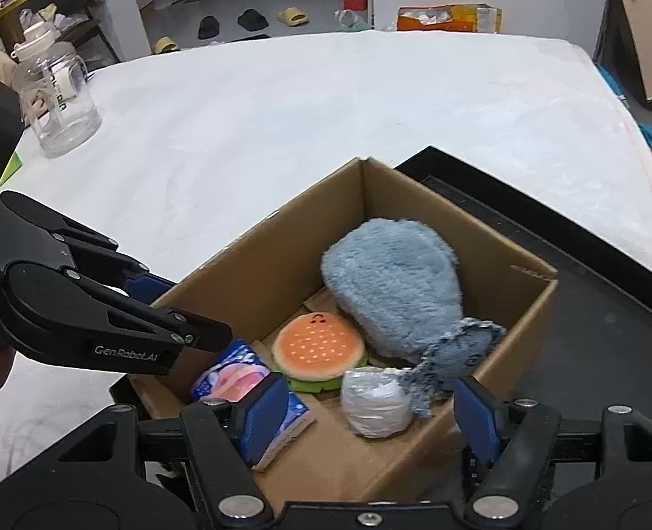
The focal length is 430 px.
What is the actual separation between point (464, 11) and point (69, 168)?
134.1 cm

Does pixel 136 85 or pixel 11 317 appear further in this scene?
pixel 136 85

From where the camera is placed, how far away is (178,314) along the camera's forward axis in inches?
8.44

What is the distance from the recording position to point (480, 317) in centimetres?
27.3

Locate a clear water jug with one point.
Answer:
(56,97)

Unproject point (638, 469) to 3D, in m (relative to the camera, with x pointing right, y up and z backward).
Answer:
(0.053, -0.035, -0.054)

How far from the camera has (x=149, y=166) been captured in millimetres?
505

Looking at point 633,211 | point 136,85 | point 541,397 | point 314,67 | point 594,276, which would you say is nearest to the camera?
point 541,397

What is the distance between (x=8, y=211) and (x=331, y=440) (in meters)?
0.227

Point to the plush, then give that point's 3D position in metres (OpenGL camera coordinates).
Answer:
[393,289], at (0.039, -0.014, -0.245)

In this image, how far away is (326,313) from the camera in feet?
0.950

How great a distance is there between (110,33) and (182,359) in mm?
1891

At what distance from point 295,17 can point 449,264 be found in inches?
80.04

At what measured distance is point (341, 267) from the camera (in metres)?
0.258

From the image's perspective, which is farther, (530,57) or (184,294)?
(530,57)

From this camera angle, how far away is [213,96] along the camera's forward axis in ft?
1.975

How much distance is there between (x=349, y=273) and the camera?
254 millimetres

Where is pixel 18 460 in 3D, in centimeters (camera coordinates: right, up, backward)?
(-27.9, -16.6, -28.2)

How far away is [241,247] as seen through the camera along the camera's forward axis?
0.254 m
